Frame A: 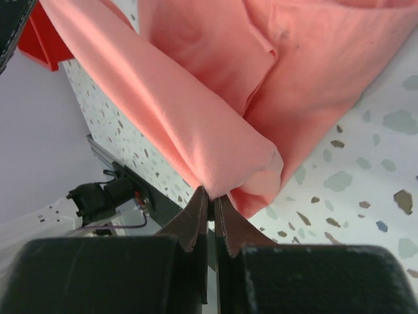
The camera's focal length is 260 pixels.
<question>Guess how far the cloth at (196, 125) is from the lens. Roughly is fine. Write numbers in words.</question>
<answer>Fifteen centimetres.</answer>
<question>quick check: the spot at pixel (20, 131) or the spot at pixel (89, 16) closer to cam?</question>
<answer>The spot at pixel (89, 16).</answer>
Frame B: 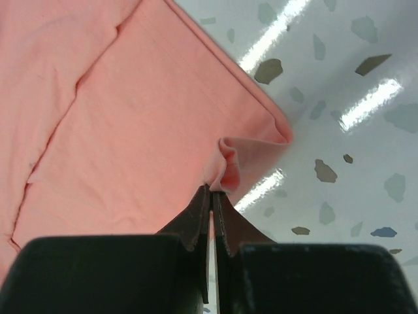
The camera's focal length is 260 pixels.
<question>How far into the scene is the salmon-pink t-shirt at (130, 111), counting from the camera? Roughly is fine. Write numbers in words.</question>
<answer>Twenty-one centimetres.</answer>
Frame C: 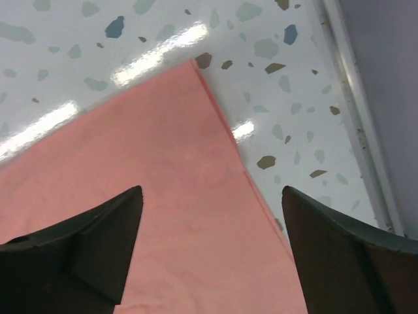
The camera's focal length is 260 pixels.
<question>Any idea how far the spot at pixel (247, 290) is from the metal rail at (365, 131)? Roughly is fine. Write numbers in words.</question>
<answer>Twenty-three centimetres.</answer>
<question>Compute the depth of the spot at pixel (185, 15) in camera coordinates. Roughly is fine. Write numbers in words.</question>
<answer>Twenty centimetres.</answer>
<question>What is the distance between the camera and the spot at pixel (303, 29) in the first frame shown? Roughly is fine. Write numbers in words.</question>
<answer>Seventeen centimetres.</answer>
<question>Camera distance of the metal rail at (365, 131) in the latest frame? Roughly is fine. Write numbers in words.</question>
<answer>Twenty-eight centimetres.</answer>
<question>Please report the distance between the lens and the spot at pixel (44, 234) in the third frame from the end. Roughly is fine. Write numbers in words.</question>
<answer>Fifty centimetres.</answer>
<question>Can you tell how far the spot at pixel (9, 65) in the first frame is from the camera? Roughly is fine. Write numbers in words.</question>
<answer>Sixty-three centimetres.</answer>
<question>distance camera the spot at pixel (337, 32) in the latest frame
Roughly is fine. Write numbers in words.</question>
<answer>Twenty-four centimetres.</answer>
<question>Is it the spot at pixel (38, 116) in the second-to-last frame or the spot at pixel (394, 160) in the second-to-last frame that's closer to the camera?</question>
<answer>The spot at pixel (394, 160) in the second-to-last frame.</answer>
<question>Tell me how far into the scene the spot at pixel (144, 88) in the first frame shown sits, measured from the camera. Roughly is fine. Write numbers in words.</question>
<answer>Fifteen centimetres.</answer>
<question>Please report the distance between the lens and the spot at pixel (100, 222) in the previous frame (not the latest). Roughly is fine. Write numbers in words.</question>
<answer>Twenty-nine centimetres.</answer>
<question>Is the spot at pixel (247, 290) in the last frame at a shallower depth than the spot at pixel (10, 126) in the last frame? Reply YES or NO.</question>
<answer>NO.</answer>
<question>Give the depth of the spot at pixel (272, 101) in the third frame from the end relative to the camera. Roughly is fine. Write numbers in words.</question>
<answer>Twenty-one centimetres.</answer>
